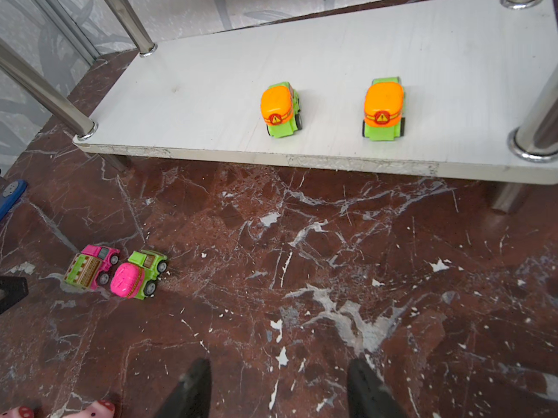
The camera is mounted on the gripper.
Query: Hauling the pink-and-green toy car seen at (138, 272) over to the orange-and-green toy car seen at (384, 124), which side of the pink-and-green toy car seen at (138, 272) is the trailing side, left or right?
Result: Left.
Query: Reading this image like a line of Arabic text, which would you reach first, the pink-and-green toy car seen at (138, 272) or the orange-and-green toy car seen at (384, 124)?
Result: The orange-and-green toy car.
